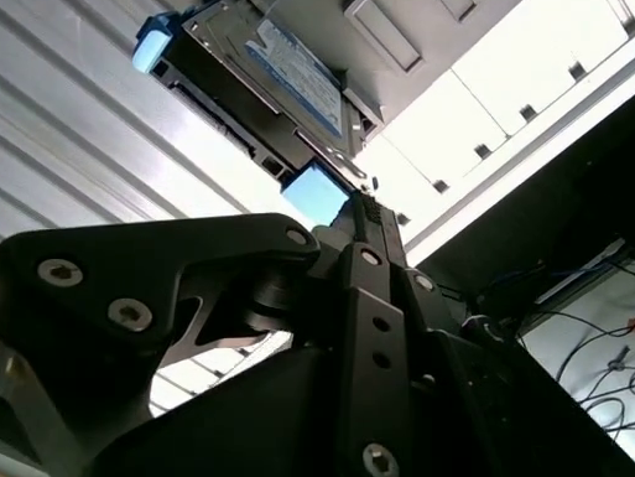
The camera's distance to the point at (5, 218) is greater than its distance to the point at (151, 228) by 29.7 centimeters.
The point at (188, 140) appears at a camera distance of 35.7 centimeters.
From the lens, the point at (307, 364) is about 8.4 centimeters away.
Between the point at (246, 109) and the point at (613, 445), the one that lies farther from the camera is the point at (246, 109).
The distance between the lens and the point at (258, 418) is 7.0 centimeters.
